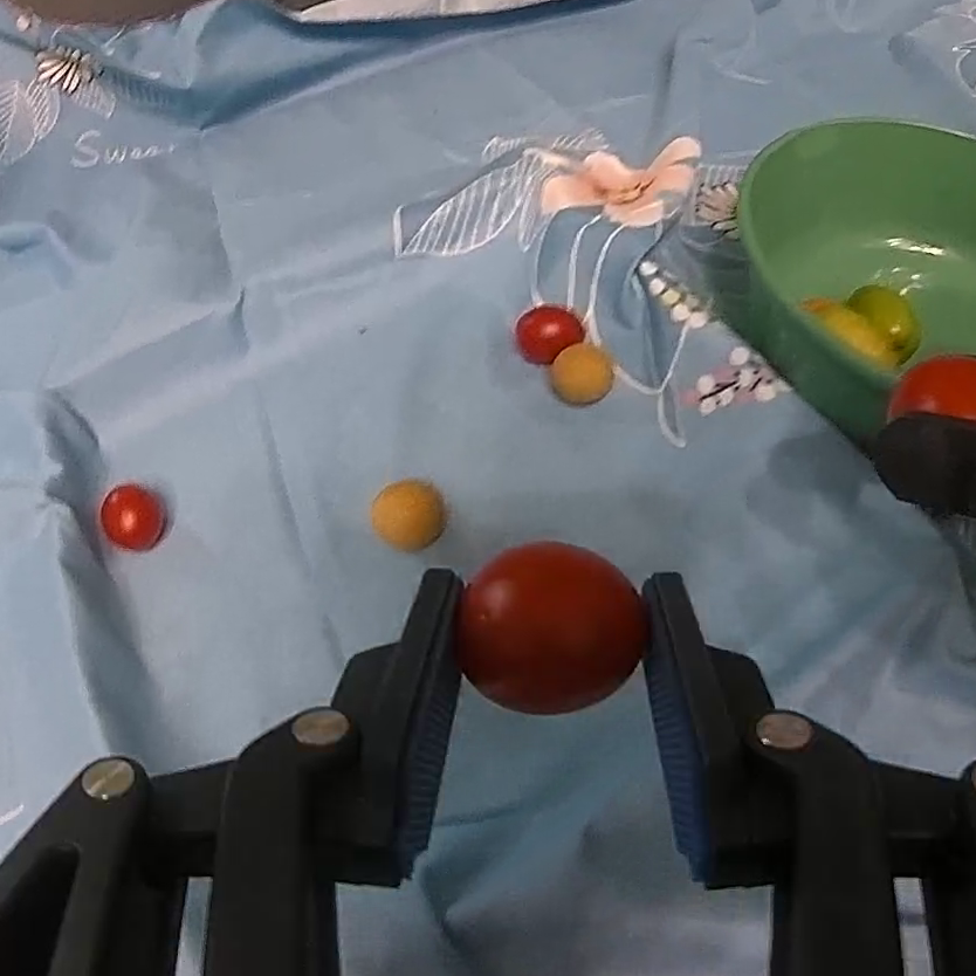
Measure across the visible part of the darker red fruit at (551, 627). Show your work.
Actual size ~ 2.7 cm
Edge pixels: (551, 542), (551, 713)
Size in pixels = 713 - 542 = 171 px
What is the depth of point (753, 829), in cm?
6.6
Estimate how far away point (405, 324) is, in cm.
33.6
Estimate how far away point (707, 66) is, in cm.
48.8
